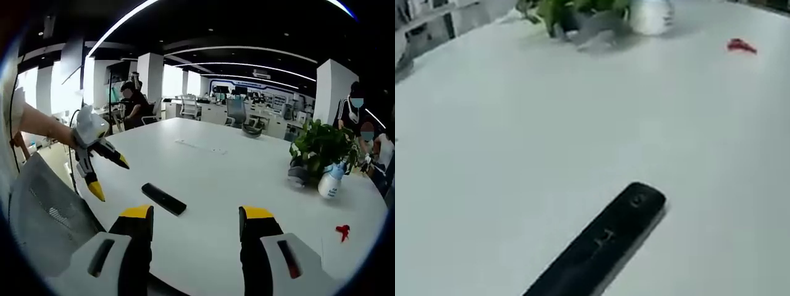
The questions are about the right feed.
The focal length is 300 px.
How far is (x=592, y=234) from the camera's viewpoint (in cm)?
22.1

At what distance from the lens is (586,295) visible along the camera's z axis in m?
0.187

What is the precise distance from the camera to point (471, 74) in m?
0.594

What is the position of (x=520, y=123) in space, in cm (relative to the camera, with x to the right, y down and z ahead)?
(-9.7, -3.6, 39.6)

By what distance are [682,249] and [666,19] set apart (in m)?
0.594

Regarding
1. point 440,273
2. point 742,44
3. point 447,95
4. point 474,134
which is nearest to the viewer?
point 440,273

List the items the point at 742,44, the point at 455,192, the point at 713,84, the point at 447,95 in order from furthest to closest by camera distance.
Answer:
1. the point at 742,44
2. the point at 447,95
3. the point at 713,84
4. the point at 455,192

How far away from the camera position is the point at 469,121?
0.423m

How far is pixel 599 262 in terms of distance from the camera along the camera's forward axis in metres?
0.202

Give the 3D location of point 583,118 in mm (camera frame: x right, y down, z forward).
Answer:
(-11, -37, 385)

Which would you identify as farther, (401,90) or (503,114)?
(401,90)

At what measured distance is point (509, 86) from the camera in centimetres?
50.6

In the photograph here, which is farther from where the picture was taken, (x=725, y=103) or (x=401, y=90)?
(x=401, y=90)

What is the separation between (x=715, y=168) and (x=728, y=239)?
0.297ft

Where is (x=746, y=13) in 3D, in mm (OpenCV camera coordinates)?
(597, -611, 1066)

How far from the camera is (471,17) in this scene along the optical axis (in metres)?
2.698

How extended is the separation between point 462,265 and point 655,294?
0.531 ft

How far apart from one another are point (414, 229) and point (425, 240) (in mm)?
27

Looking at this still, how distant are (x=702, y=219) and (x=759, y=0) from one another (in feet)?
19.926

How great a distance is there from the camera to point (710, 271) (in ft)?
0.652

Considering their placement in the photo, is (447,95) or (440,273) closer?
(440,273)

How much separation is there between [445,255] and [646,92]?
0.334 m

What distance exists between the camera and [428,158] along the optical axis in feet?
1.192
